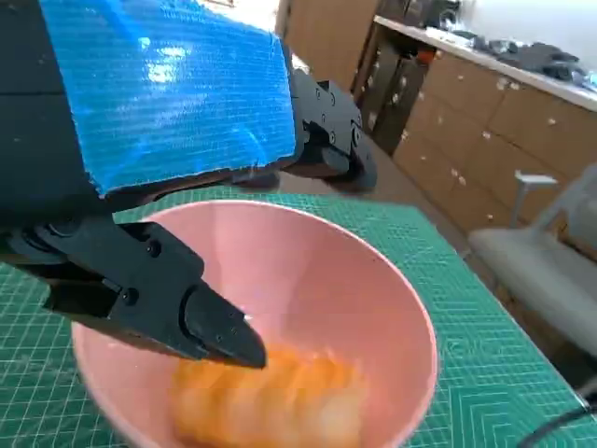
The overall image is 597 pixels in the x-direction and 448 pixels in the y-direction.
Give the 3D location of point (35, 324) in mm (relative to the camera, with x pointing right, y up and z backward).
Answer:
(-186, -70, -258)

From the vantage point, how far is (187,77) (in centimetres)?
6.5

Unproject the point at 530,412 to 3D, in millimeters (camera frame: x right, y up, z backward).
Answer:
(193, -154, -300)

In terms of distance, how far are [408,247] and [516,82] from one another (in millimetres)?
1612

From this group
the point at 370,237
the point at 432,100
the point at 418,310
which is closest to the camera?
the point at 418,310

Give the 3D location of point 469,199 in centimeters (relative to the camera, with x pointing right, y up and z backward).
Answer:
(86.7, 13.6, -183.2)

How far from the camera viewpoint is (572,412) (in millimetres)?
308

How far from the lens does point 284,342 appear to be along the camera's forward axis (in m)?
0.284

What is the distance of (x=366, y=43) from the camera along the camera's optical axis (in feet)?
9.176

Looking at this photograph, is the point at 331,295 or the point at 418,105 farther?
the point at 418,105

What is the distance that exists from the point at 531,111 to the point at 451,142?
1.494 ft

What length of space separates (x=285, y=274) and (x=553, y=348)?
110.9cm

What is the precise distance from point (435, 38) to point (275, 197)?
218.2 cm

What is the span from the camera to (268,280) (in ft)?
0.967

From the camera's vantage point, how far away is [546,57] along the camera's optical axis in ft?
5.612

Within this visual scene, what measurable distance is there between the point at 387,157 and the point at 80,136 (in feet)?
8.522

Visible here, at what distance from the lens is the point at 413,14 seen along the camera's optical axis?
2.554m

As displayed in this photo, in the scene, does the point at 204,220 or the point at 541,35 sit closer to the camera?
the point at 204,220

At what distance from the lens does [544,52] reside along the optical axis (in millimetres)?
1736

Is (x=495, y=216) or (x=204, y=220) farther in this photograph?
(x=495, y=216)

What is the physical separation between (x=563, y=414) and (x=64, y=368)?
1.266 ft

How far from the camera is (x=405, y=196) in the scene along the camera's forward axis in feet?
6.798

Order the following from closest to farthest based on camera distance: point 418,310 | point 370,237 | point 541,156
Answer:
point 418,310 → point 370,237 → point 541,156
